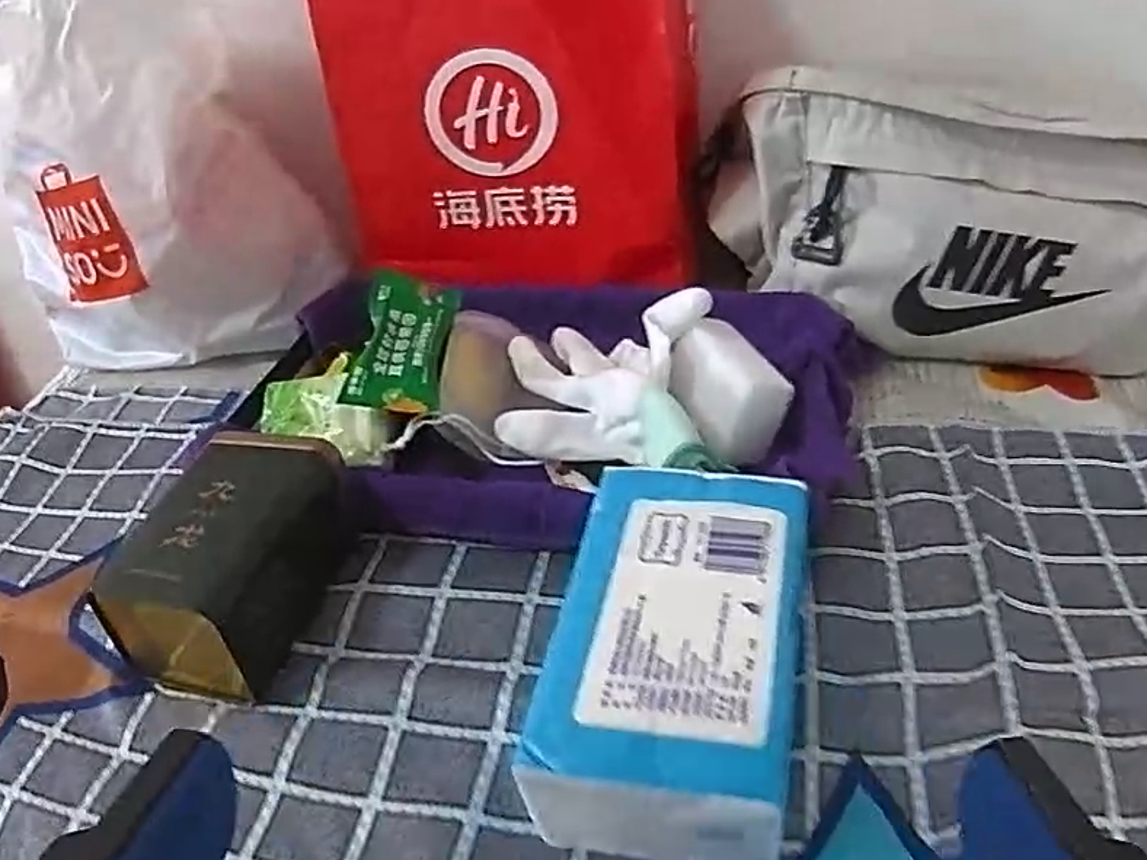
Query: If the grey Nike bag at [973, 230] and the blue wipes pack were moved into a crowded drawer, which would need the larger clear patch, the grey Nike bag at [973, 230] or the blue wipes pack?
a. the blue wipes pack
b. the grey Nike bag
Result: b.
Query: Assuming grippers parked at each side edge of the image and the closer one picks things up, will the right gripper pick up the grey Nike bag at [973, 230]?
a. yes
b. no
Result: a.
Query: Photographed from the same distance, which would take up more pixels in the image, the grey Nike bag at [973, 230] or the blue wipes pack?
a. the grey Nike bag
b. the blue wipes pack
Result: a.
